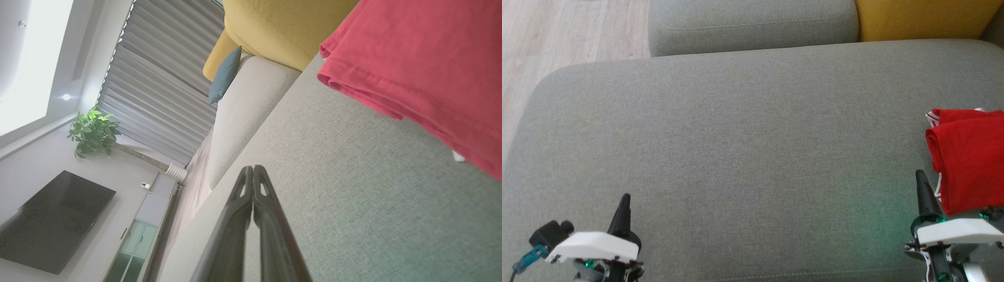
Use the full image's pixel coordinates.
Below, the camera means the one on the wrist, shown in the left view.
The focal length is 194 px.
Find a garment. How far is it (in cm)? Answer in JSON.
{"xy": [424, 67], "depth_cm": 11.0}
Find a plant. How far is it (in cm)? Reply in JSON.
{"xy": [92, 131], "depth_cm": 297.2}
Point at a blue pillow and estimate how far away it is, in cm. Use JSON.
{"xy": [225, 74], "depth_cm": 166.3}
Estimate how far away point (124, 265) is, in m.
1.98
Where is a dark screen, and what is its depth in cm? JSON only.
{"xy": [51, 219], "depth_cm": 203.6}
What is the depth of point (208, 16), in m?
3.11
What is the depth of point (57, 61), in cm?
253.3
